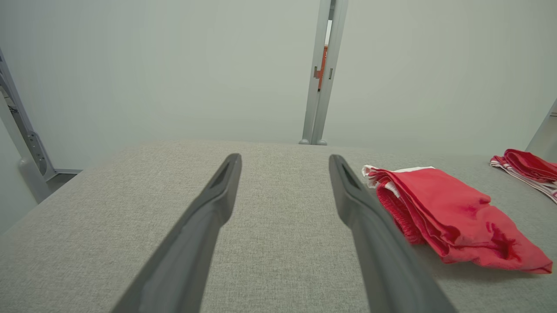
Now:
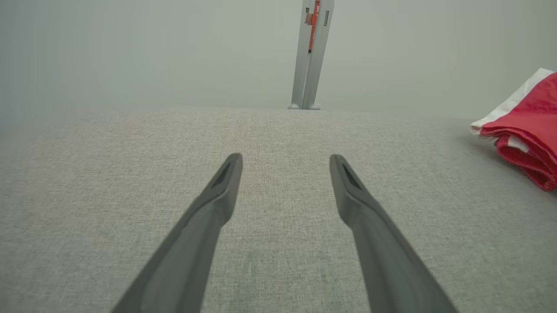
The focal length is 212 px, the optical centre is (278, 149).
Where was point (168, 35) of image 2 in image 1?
[207, 86]
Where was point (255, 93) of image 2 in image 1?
[272, 130]
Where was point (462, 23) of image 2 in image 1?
[444, 75]
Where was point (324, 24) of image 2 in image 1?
[329, 78]
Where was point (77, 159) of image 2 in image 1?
[162, 175]
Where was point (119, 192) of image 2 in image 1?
[195, 195]
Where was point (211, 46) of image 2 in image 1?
[239, 94]
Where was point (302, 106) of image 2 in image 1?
[311, 141]
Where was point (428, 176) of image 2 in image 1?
hidden
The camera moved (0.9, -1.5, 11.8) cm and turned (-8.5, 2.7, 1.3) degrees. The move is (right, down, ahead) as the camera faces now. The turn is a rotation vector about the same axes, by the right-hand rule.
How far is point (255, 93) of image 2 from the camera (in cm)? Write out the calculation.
Match in image 1: (272, 130)
Lens distortion: small
With the camera's turn undone = (272, 130) rotated by (8.5, -2.7, -1.3) degrees = (261, 98)
Parallax in x = 261 - 255 = 6 px, too small to triangulate
Depth by eye ~ 64.5 cm
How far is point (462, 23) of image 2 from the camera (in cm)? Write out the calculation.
Match in image 1: (444, 75)
Lens distortion: too large to triangulate
Depth by eye ~ 57.6 cm
